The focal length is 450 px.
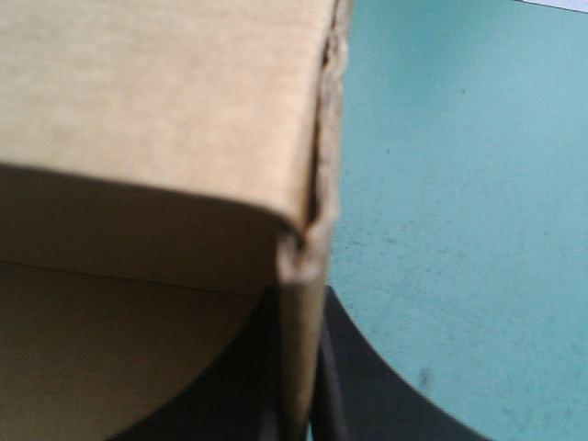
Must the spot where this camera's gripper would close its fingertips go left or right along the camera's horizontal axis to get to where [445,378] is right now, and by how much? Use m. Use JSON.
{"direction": "right", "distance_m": 0.074}

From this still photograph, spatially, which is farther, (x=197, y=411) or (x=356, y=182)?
(x=356, y=182)

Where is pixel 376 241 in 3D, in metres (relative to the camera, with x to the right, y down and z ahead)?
(0.049, 0.025, 0.268)

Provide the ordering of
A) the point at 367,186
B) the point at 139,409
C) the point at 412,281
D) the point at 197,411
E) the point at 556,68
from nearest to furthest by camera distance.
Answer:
the point at 197,411 < the point at 139,409 < the point at 412,281 < the point at 367,186 < the point at 556,68

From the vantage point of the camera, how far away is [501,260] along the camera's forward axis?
26.4 cm

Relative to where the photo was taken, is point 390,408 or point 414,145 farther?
point 414,145

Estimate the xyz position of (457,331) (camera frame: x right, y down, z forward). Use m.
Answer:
(0.086, 0.069, 0.239)

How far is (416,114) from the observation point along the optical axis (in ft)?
1.080

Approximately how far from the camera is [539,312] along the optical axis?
0.246 meters

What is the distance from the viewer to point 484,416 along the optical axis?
0.709 feet

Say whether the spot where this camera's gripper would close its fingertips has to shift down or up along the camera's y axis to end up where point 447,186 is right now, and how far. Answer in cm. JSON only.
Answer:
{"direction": "up", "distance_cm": 4.0}

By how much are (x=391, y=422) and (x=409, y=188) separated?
23.7 cm

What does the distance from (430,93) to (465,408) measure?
0.219 metres

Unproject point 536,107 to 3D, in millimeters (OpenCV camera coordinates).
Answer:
(179, -68, 338)

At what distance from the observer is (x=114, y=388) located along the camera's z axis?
205 mm

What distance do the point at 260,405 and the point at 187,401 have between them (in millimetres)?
11

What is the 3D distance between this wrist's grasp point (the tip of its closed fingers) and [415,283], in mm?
148

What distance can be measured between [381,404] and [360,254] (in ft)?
0.639

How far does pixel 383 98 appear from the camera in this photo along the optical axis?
1.105 ft

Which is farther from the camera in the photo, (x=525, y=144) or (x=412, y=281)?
(x=525, y=144)

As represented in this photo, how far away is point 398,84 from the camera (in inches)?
13.66

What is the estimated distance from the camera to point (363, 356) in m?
0.085

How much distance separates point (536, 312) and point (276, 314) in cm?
20.1

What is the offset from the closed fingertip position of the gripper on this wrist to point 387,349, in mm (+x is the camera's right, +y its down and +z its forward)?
(47, 45, 110)

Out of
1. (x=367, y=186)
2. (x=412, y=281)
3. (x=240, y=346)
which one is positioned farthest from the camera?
(x=367, y=186)

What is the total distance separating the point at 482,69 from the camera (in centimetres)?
36.1

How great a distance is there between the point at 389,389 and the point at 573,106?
343 millimetres
